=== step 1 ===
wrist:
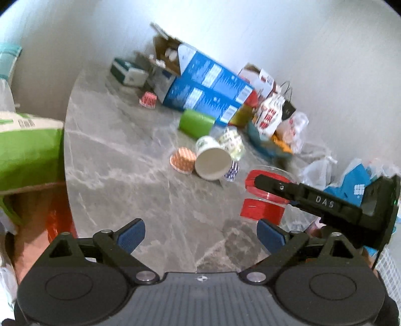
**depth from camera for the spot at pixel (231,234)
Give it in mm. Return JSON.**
{"estimate_mm": 288}

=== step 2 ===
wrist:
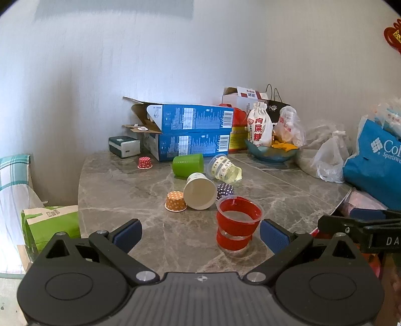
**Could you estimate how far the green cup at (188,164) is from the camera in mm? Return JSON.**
{"estimate_mm": 515}

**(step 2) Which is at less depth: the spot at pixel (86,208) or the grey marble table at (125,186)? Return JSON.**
{"estimate": "spot at pixel (86,208)"}

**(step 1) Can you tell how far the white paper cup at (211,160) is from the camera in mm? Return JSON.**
{"estimate_mm": 347}

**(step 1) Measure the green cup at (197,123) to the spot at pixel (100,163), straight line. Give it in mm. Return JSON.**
{"estimate_mm": 274}

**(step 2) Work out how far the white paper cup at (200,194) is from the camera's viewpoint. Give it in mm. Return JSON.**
{"estimate_mm": 388}

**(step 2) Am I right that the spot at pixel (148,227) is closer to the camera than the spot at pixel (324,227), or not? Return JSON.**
{"estimate": false}

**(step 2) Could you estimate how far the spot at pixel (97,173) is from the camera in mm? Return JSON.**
{"estimate_mm": 545}

